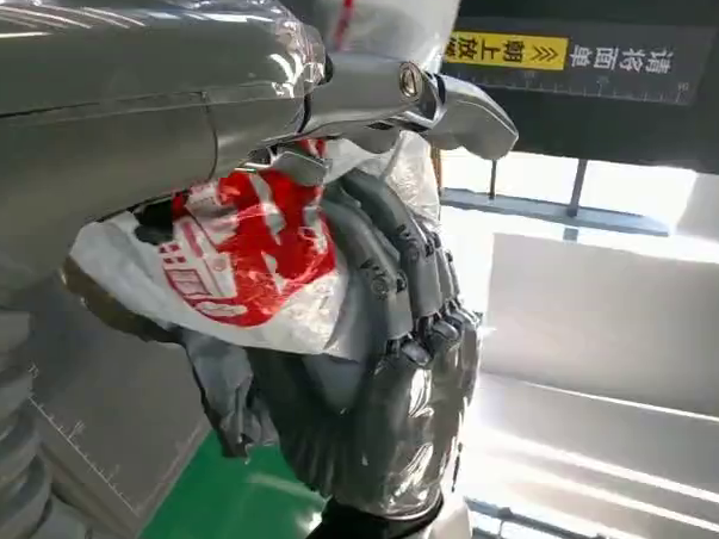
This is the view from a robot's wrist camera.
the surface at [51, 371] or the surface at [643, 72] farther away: the surface at [643, 72]
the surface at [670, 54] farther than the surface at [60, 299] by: 5.0 cm
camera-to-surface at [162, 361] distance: 30.6 cm
